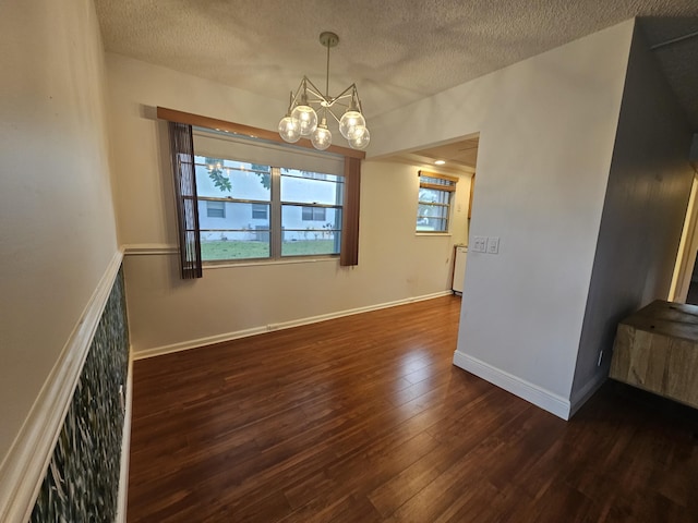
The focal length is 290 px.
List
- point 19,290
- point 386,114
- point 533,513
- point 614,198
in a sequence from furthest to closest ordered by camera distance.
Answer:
point 386,114 > point 614,198 > point 533,513 > point 19,290

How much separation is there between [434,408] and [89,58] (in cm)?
285

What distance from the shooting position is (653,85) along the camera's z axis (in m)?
2.00

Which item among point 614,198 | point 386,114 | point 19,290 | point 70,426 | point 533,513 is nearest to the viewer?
point 19,290

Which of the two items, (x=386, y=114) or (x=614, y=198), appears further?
(x=386, y=114)

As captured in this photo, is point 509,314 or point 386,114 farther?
point 386,114

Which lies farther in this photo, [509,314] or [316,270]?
[316,270]

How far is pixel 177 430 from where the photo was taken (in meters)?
1.78

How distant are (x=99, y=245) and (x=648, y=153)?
140 inches

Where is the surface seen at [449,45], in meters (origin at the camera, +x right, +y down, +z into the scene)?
(0.69, -1.47, 1.95)

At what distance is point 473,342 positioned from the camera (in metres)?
2.58

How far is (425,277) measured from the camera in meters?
4.87

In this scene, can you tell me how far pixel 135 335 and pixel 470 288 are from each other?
3.05 m

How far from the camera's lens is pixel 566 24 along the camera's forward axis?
5.57 ft

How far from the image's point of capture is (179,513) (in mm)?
1305

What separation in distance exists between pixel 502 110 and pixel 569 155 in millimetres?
637

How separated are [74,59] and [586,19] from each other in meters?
2.51

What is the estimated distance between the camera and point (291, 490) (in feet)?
4.70

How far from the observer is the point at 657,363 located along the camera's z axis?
80.2 inches

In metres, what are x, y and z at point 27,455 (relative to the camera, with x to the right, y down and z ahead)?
(-0.43, 0.26, 0.38)

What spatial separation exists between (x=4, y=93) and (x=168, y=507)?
1695 millimetres

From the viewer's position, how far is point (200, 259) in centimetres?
271

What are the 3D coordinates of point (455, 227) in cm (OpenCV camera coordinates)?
(194, -63, 522)
